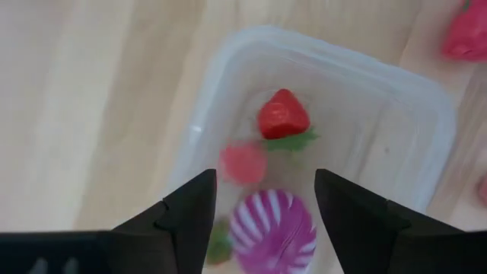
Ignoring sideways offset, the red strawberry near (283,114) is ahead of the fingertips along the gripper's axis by 1.8 inches.
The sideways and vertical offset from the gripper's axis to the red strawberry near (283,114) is 0.5 inches to the right and 0.8 inches up.
